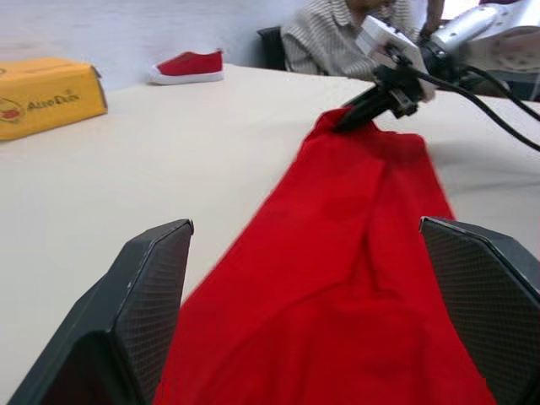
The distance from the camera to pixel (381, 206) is 11.4 in.
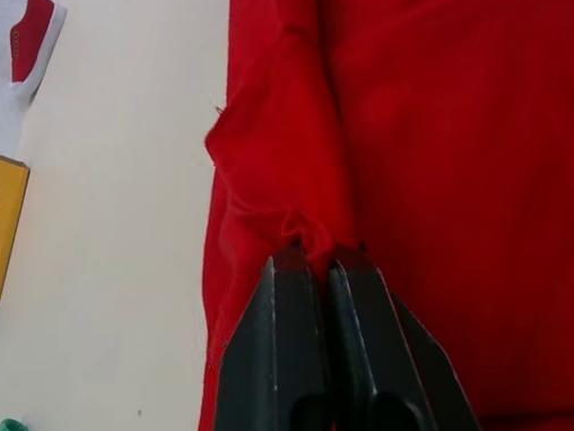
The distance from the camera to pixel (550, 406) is 3.5 in.
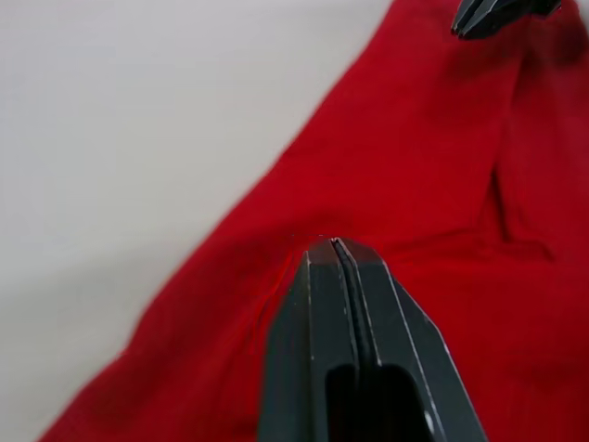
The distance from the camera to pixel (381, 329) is 2.4 in.
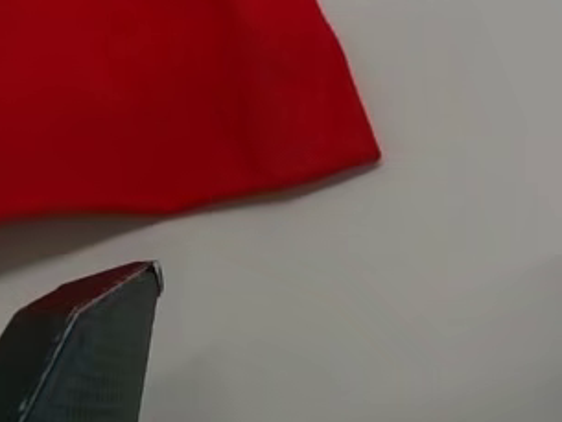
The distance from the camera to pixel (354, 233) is 4.6 in.
